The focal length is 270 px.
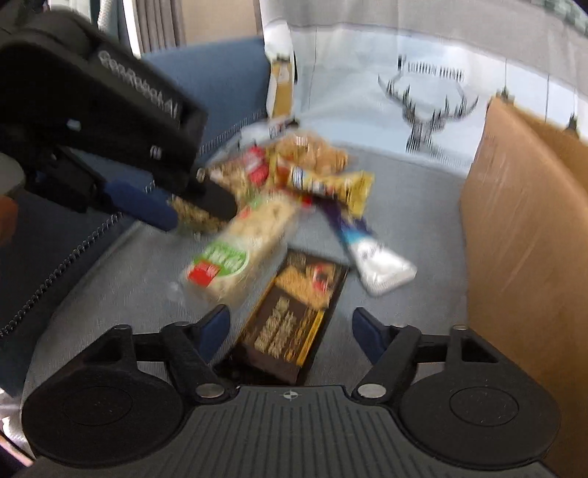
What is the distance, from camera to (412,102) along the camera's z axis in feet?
1.333

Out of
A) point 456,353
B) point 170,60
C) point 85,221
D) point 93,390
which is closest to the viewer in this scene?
point 93,390

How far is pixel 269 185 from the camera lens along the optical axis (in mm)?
291

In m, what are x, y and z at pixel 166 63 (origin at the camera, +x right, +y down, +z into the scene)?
(-0.147, -0.216, 0.246)

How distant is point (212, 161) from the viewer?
0.338 m

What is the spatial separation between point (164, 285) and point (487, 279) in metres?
0.248

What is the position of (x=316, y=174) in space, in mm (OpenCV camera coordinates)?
(25, -72, 267)

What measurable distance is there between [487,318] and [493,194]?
0.341ft

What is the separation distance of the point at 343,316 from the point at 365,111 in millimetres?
394

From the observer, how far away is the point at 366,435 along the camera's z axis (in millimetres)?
43

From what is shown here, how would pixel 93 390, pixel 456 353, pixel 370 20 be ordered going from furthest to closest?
pixel 370 20 → pixel 456 353 → pixel 93 390

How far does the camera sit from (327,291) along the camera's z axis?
18.4 cm

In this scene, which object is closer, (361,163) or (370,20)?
(361,163)

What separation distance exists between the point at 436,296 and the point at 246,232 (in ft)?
0.517

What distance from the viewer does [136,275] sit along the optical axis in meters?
0.207

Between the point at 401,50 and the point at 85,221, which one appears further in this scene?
the point at 401,50

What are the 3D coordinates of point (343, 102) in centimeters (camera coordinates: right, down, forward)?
(9.6, -26.6, 44.8)

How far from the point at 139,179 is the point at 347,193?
201 millimetres

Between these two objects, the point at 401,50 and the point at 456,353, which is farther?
the point at 401,50

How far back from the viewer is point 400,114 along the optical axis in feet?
1.372

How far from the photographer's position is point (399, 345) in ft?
0.259

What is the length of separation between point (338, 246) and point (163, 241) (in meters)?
0.161

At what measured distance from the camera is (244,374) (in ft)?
0.482
